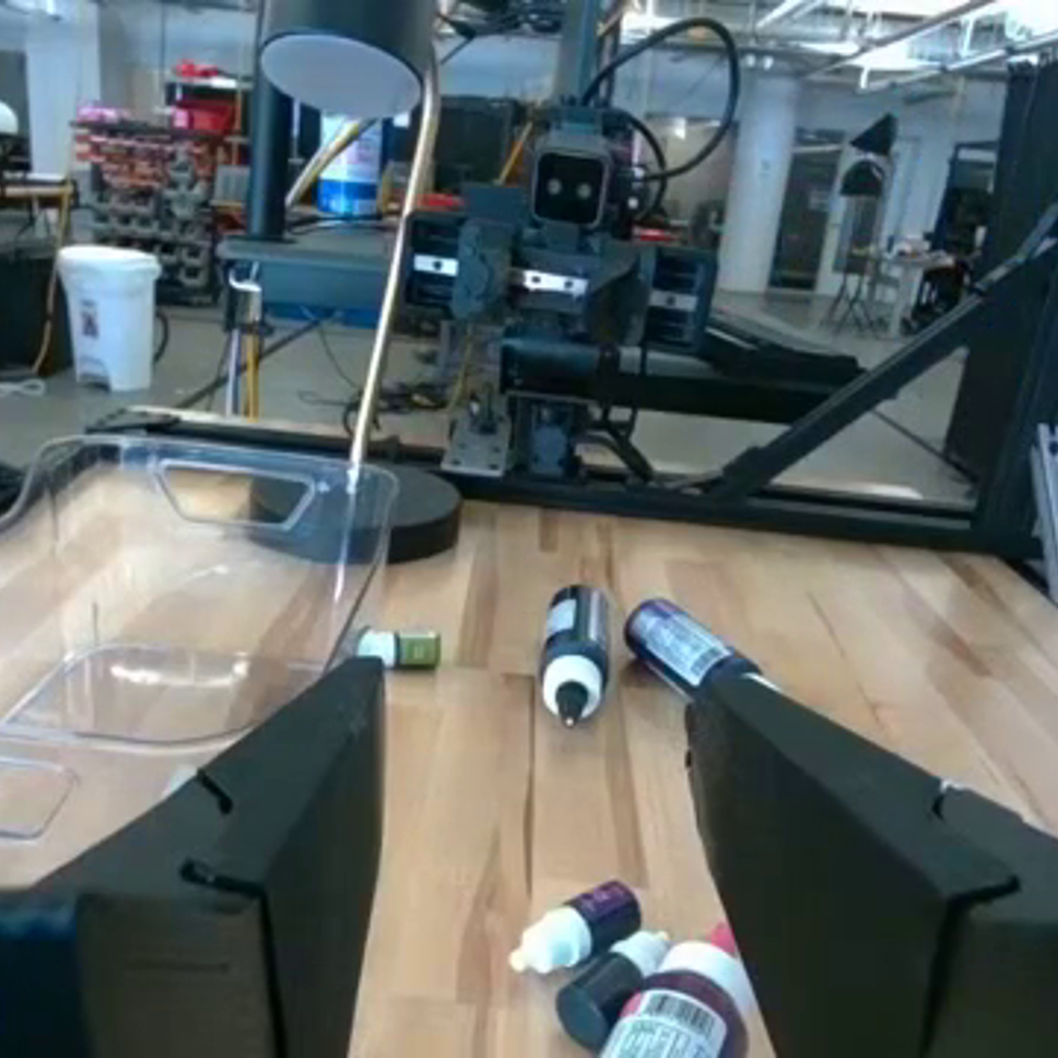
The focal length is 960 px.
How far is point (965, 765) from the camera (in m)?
0.458
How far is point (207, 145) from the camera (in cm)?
398.6
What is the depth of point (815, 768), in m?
0.080
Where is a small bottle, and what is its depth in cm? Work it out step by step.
Position in the image: (592, 921)
Endpoints: (511, 966), (637, 896)
Span in pixels = √((637 - 511)² + (966 - 896)²) = 144 px
Physical span ≈ 4.9 cm
Distance from the camera = focal length × physical span / span in pixels = 960 × 4.9 / 144 = 32.7 cm
